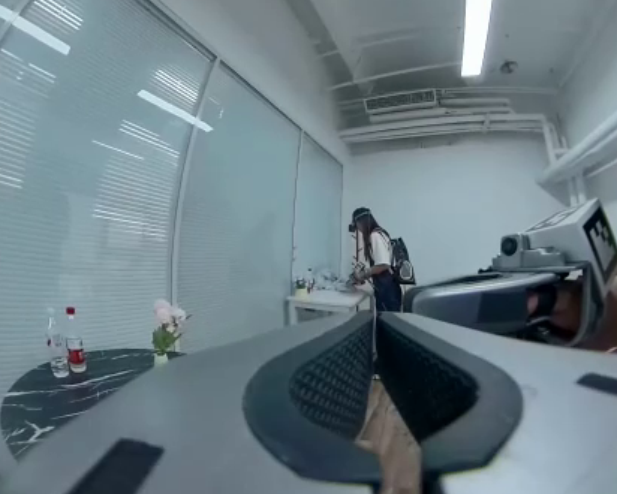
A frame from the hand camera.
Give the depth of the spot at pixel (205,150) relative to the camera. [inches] It's about 52.9 in away.
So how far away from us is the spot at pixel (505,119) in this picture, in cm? Roughly 173.1 cm.
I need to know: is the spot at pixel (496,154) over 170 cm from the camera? Yes
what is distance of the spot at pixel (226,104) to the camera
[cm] Close to 140.8 cm.
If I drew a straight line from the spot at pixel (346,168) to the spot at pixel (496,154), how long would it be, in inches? Around 86.3 in, point to point.
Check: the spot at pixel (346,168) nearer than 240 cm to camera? No
